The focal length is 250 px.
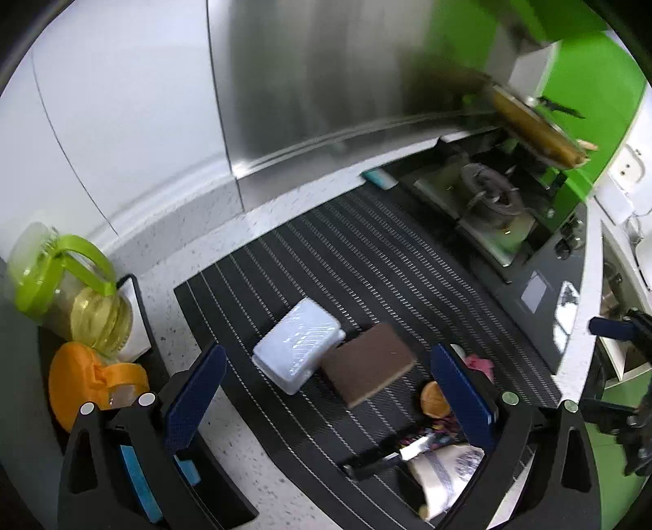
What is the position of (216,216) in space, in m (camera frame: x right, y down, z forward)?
(-0.137, -0.072, 0.281)

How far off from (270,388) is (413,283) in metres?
0.187

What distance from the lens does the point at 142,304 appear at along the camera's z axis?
0.230 meters

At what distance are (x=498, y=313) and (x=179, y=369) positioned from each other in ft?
1.203

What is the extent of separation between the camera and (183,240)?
26.8cm

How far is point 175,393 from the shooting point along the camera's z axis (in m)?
0.066

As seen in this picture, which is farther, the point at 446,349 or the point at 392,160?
the point at 392,160

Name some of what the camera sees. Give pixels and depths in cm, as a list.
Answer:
- black rack [143,310]: 22.6 cm
- striped mat [367,277]: 27.0 cm

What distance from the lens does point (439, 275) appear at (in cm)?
27.8

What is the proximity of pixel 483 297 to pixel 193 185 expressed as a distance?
368 millimetres

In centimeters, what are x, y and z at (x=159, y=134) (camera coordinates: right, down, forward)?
(-15.8, -13.1, 16.6)

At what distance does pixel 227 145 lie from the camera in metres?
0.229

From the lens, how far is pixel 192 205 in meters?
0.245

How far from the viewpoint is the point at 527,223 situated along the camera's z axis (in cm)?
33.6

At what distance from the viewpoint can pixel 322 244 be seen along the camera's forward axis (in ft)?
0.951

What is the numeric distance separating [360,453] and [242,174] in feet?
1.030

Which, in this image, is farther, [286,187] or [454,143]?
[454,143]
